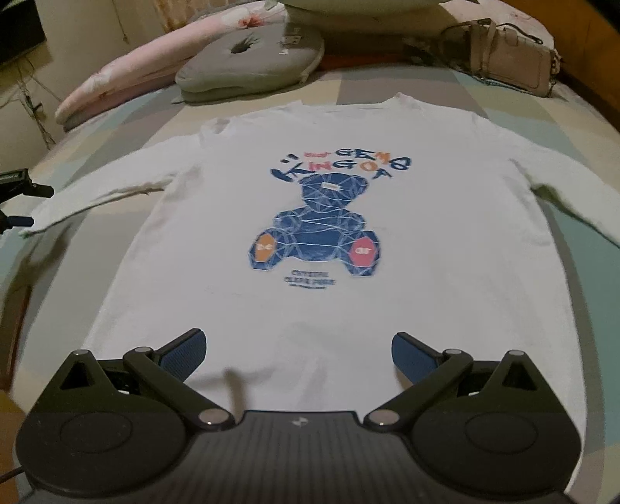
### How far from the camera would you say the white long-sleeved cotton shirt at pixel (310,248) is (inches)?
8.9 in.

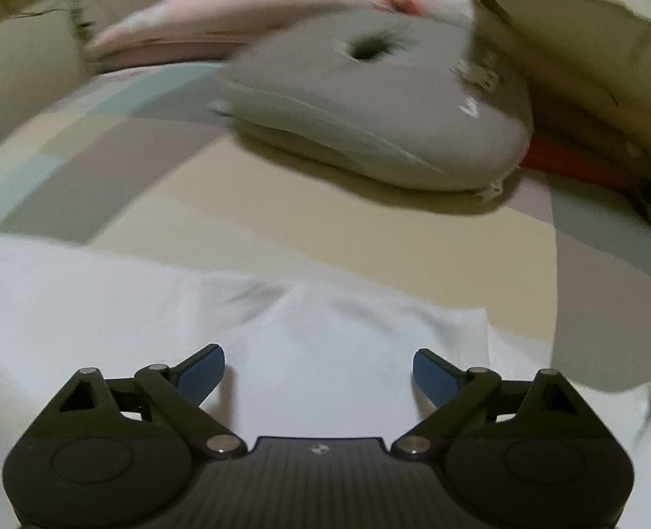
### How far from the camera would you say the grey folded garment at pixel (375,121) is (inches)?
8.9 in.

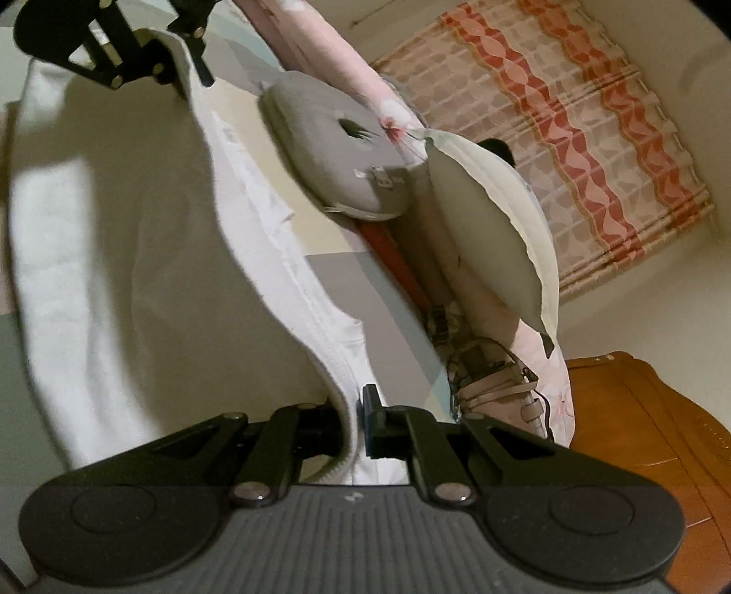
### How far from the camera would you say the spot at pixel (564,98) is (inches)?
66.6 in.

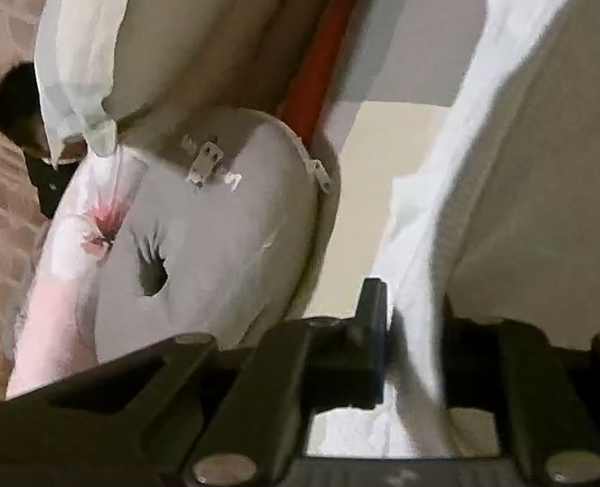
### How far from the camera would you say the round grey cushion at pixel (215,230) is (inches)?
18.9 in.

